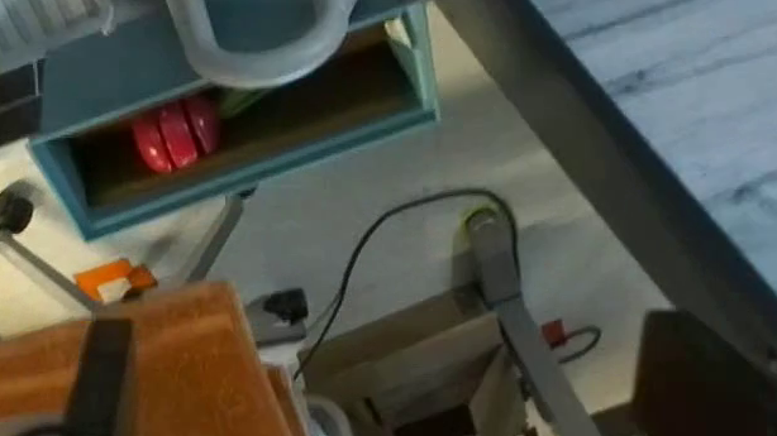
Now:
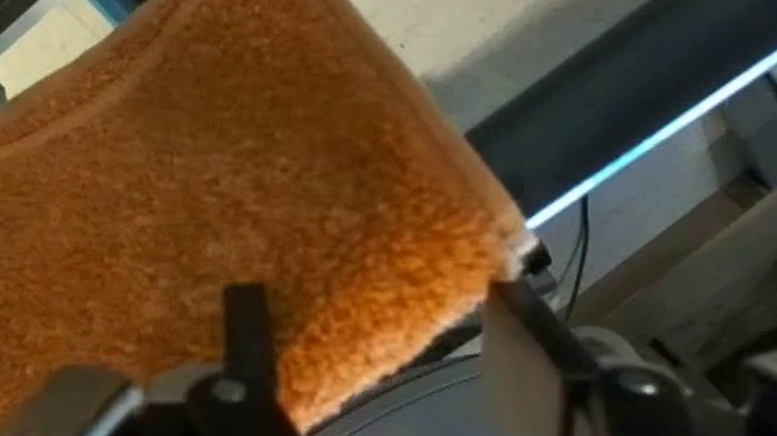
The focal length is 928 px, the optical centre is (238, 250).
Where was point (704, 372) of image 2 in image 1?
[394, 429]
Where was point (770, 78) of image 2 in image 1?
[511, 218]
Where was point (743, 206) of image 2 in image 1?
[462, 314]
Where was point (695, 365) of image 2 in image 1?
[388, 423]
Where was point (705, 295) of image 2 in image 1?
[413, 373]
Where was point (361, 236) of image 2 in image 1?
out of view
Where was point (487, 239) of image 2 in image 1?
out of view
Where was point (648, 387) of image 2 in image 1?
on the gripper
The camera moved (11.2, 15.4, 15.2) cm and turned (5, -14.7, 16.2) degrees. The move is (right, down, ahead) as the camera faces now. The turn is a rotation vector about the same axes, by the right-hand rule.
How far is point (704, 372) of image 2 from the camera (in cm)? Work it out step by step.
Same point in image 1: (394, 429)
Lens distortion: small
Without the rotation = (394, 429) rotated by (-5, 14.7, -16.2) degrees = (722, 441)
Shift in y = 441 - 372 = 69 px
Pixels from centre = 441 - 250 = 191 px
Depth = (focal length * move down - pixels from centre * move ahead) / shift = (928 * 15.4 - 191 * 15.2) / 69 = (14291.2 - 2903.2) / 69 = 11388 / 69 = 165.0 cm
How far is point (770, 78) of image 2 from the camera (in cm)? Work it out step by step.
Same point in image 1: (511, 218)
Lens distortion: small
Without the rotation = (511, 218) rotated by (-5, 14.7, -16.2) degrees = (782, 180)
Shift in y = 180 - 78 = 102 px
Pixels from centre = 180 - 250 = -70 px
Depth = (focal length * move down - pixels from centre * move ahead) / shift = (928 * 15.4 - (-70) * 15.2) / 102 = (14291.2 - (-1064)) / 102 = 15355.2 / 102 = 150.5 cm
